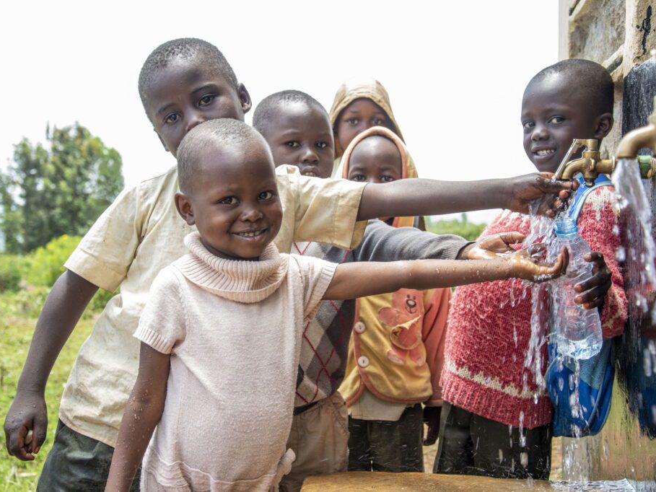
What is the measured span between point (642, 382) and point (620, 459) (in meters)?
0.41

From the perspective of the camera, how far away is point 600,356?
6.51 feet

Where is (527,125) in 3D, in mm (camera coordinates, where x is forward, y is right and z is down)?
(2151, 653, -397)

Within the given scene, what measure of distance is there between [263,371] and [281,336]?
96 mm

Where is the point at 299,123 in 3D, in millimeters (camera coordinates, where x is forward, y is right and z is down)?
(2713, -118, -510)

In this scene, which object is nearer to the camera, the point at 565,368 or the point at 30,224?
the point at 565,368

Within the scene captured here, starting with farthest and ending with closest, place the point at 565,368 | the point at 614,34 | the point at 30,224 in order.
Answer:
the point at 30,224 > the point at 614,34 > the point at 565,368

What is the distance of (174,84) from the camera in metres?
1.93

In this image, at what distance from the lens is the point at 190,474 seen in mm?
1554

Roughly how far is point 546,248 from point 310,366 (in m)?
0.83

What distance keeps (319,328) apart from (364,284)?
56 centimetres

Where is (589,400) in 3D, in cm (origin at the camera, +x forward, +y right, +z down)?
(195, 78, 46)

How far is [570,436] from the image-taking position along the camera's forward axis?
2057 millimetres

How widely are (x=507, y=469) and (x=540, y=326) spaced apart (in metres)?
0.49

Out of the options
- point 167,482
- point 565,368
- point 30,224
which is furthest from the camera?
point 30,224

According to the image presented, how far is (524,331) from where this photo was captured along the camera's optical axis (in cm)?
207

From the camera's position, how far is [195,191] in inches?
63.1

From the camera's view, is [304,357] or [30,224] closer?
[304,357]

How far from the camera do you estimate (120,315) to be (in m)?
1.89

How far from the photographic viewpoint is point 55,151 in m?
27.8

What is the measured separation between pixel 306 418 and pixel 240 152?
0.98 meters

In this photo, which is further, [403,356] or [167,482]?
[403,356]

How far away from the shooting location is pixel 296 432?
2.12 metres
